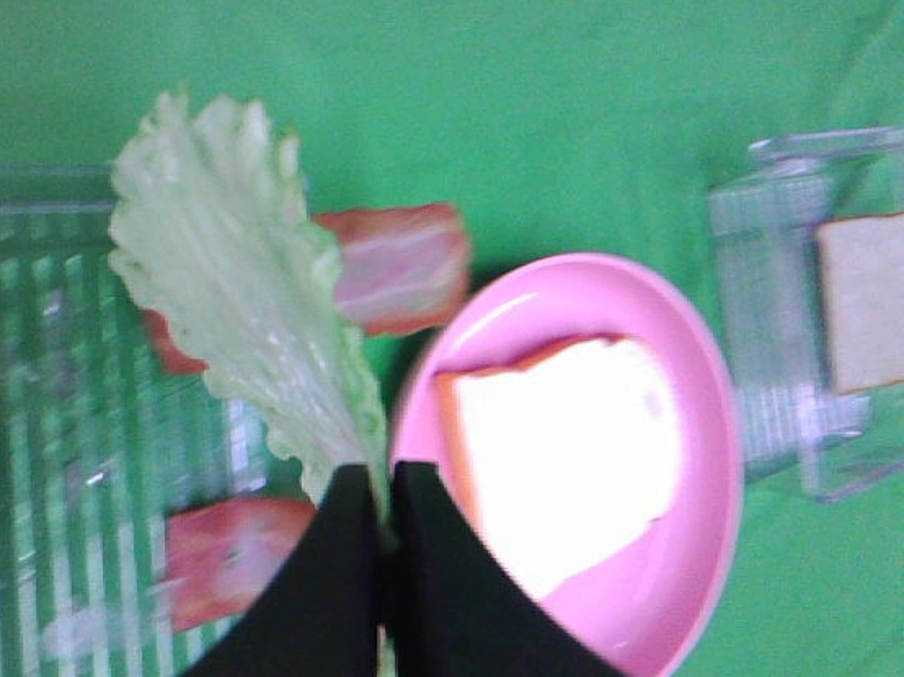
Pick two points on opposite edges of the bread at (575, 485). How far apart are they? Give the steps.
Physical size ~ 10.1 cm
Edge pixels: (538, 350), (596, 562)
Size in pixels = sqrt((596 - 538)**2 + (562 - 350)**2) = 220 px
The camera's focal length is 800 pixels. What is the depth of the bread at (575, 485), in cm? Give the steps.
Distance from the camera = focal length * physical size / size in pixels = 800 * 10.1 / 220 = 36.7 cm
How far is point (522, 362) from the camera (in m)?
0.374
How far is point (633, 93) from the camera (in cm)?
44.9
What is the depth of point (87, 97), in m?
0.300
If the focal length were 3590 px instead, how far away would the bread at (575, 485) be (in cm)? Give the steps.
Distance from the camera = focal length * physical size / size in pixels = 3590 * 10.1 / 220 = 164.8 cm
